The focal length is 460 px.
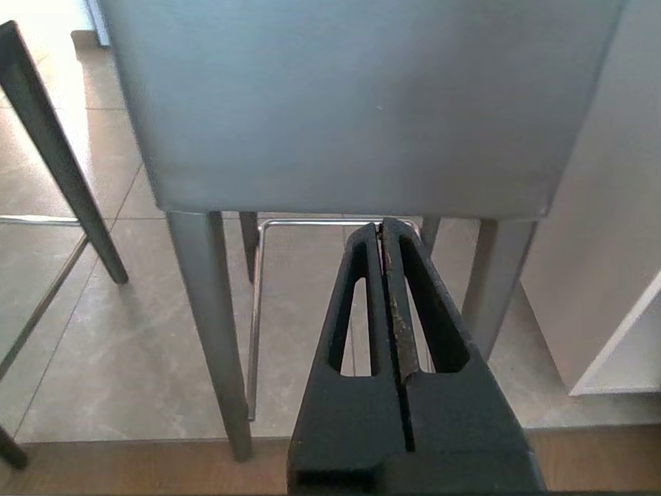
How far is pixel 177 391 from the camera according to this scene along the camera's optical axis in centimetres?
91.7

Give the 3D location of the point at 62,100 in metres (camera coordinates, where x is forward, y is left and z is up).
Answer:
(1.765, 1.000, 0.553)

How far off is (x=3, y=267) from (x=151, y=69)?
1040 mm

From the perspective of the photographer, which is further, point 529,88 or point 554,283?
point 554,283

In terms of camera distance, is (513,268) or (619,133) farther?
(619,133)

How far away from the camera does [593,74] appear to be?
353 millimetres

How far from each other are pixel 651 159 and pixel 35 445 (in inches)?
42.85

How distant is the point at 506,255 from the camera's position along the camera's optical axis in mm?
494

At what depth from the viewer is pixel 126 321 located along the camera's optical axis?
1.038 m

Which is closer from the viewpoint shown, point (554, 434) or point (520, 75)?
point (520, 75)

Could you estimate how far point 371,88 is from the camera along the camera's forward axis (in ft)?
1.201

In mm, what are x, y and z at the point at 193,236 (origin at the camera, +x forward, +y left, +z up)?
(483, 140, 12)

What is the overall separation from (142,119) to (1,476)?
761mm

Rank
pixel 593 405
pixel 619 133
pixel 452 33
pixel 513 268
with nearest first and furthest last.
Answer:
pixel 452 33 → pixel 513 268 → pixel 619 133 → pixel 593 405

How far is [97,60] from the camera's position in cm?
202.2

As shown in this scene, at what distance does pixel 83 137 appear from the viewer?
5.199ft

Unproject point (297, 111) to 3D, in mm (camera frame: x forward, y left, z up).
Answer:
(380, 26, 112)

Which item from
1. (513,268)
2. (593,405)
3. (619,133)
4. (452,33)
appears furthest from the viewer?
(593,405)

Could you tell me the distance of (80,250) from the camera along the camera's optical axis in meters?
1.166

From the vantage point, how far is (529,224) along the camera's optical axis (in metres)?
0.465

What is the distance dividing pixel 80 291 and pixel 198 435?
48.4cm

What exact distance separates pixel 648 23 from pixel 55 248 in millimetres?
1308

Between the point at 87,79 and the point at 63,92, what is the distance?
12.5 cm
